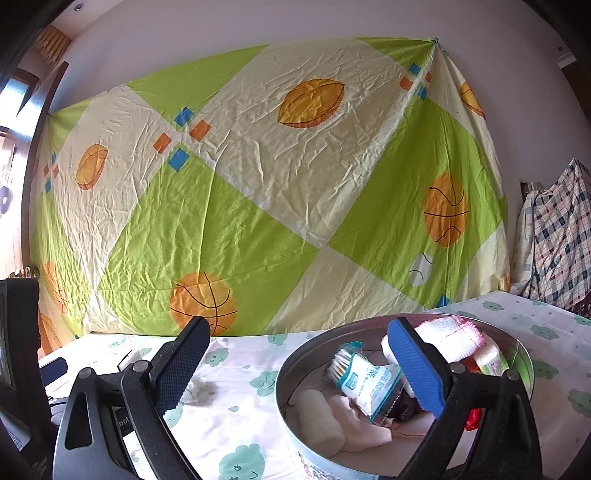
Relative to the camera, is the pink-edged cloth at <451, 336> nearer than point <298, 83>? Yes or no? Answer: Yes.
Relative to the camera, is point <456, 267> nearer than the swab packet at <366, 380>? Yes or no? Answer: No.
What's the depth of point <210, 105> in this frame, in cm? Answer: 36.9 cm from the camera.
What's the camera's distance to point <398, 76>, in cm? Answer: About 37.9 cm.
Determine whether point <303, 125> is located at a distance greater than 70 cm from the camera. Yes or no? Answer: No.
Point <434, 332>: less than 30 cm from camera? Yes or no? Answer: Yes.
